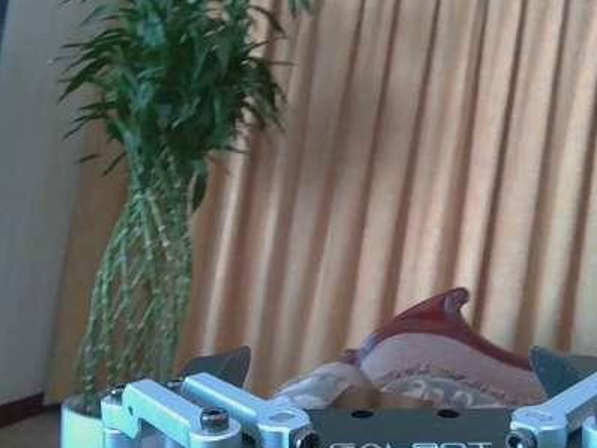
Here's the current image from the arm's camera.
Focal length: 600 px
Please report the distance between the lens and point <451, 263>. (in m) Leave out the unit.
Answer: 2.38
the camera and point <521, 21> more than 5 metres apart? True or false?
Answer: false
depth of point <322, 269>
(in m) Leave out the unit.
Answer: 2.54
Please report the distance between the lens and point <426, 84>. (in m) Leave out the unit.
Answer: 2.45
